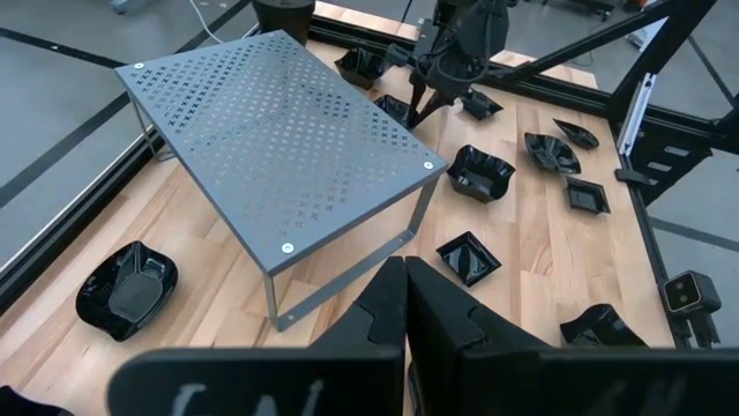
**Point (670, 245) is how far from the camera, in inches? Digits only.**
71.8

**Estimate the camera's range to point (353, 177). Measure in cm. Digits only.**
36.7

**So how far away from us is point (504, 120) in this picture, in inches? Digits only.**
27.8

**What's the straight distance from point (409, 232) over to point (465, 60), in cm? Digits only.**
24.8

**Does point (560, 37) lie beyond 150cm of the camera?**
yep

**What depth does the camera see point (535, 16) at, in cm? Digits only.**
314.7

